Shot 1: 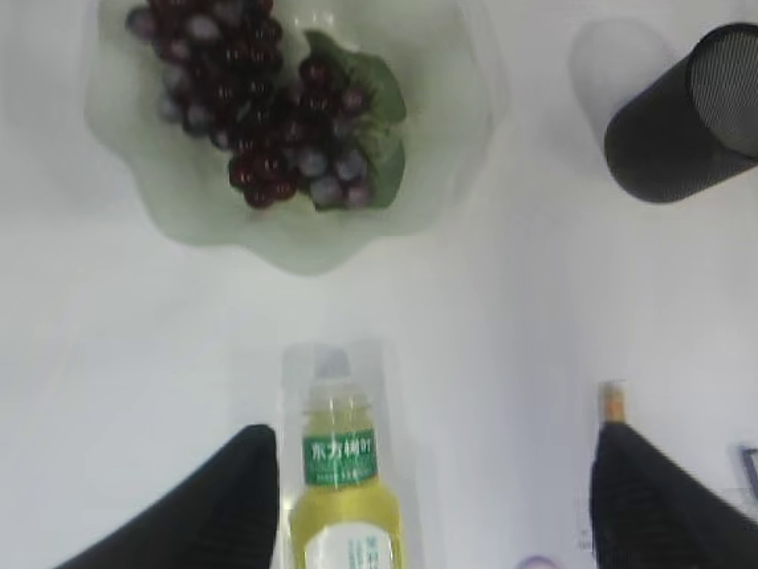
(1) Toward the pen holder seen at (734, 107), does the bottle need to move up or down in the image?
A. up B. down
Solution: A
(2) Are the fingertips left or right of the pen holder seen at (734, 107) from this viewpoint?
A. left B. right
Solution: A
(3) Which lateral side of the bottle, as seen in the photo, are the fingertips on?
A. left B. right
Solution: B
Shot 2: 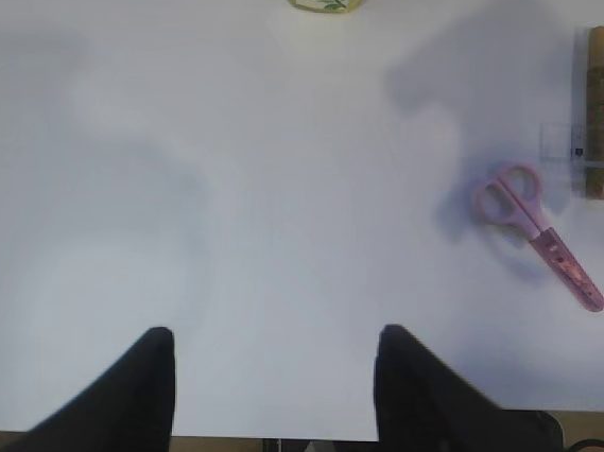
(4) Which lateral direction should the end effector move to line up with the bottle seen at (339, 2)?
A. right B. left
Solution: A
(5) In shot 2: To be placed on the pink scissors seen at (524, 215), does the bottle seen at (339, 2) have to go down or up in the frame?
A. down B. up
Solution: A
